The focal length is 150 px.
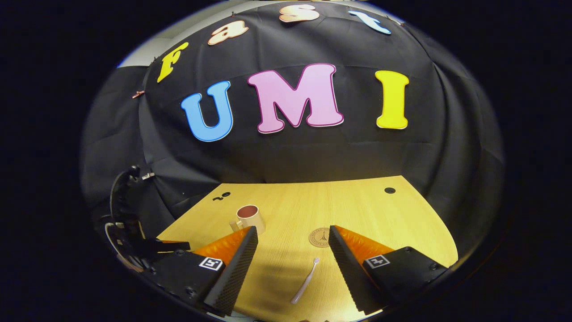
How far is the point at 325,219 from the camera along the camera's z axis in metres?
0.459

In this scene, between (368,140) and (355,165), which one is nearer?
(368,140)

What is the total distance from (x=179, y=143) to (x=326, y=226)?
90.1 centimetres

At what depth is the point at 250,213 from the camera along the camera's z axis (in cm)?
44.5

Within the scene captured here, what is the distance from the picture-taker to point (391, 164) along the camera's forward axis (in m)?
0.586

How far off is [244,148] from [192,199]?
23.86 inches

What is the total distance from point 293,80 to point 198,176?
82.5cm

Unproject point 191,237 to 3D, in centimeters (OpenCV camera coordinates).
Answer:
(-37.5, 32.2, 40.2)

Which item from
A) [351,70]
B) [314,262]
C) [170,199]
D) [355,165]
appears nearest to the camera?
[314,262]

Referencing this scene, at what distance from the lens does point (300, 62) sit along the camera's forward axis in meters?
0.425

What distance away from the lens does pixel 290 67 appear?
439 mm

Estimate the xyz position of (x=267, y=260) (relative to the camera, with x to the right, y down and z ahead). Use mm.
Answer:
(-55, 301, 317)

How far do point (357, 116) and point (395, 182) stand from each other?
0.410m

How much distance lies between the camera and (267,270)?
0.279 meters

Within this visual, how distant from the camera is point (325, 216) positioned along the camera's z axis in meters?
0.474

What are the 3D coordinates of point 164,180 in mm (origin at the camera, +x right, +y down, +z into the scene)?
(-833, 112, 700)

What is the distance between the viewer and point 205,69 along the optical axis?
445 millimetres

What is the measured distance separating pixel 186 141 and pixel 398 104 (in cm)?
110.1

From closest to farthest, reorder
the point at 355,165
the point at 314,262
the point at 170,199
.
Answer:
the point at 314,262
the point at 355,165
the point at 170,199

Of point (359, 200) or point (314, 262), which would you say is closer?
point (314, 262)

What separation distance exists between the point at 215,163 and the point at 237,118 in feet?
1.175

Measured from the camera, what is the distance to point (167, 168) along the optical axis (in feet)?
2.316
